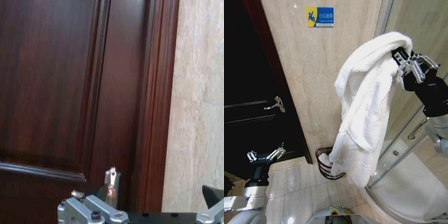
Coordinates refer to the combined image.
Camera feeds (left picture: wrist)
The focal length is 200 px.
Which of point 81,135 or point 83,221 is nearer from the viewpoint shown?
point 83,221

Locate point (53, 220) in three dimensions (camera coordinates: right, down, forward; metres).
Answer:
(-0.151, 0.215, 0.548)

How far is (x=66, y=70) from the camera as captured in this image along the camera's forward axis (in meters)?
0.596

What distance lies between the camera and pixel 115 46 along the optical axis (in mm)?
605

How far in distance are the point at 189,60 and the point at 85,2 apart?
33.1 cm

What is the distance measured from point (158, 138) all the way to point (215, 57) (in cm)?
23.5

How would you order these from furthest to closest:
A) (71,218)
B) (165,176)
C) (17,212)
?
(17,212) → (165,176) → (71,218)

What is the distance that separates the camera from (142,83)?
53.0 cm

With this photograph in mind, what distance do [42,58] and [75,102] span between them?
0.126 metres

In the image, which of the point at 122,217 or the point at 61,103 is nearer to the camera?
the point at 122,217

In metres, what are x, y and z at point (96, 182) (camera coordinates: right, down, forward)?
(-0.041, 0.148, 0.561)

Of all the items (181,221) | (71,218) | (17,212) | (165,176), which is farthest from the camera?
(17,212)

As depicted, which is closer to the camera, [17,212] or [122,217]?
[122,217]

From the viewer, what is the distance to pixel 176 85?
496 millimetres

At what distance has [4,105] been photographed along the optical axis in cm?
58.2

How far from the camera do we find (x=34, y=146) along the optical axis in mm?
572

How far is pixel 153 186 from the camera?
17.66 inches

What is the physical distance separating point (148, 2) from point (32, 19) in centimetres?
33.1

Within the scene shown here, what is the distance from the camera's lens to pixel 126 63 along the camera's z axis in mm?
600

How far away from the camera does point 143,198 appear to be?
17.71 inches

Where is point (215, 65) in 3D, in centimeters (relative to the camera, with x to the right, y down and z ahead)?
(28.0, -9.6, 50.4)

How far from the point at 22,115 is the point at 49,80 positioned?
0.323 ft

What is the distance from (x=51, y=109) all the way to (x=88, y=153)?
13.5 centimetres
